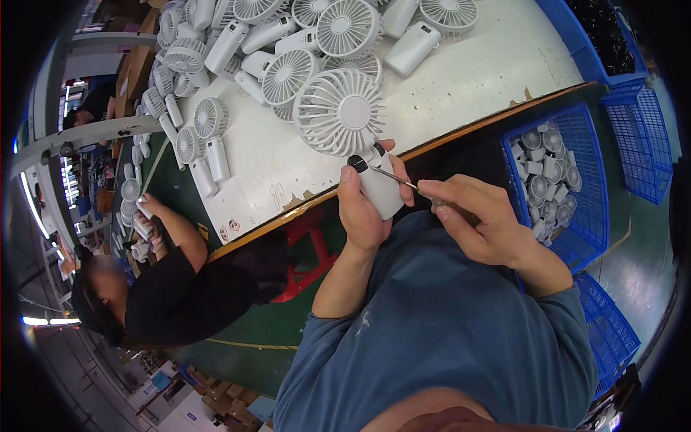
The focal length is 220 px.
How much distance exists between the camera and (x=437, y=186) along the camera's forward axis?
0.199 m

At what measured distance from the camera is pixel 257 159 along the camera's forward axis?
15.32 inches

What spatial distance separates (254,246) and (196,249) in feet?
0.706

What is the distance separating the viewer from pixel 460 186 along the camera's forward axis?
0.185 metres

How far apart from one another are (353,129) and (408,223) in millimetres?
322

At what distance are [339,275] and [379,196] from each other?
0.142 meters

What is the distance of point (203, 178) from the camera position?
0.412m

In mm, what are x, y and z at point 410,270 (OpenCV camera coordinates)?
(100, 93, 347)

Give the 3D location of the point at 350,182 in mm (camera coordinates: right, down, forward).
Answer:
(0, -31, 215)

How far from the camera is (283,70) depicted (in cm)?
23.2

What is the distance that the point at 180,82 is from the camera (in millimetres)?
353

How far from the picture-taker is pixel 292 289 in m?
0.916

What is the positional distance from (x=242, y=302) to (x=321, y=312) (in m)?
0.444

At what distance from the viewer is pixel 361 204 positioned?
9.04 inches

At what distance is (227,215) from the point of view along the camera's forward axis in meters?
0.453

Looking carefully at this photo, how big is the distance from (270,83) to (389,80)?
0.554 feet

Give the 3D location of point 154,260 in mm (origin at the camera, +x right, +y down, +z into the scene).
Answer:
(-803, 191, 632)

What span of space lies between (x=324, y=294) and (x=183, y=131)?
0.477 meters
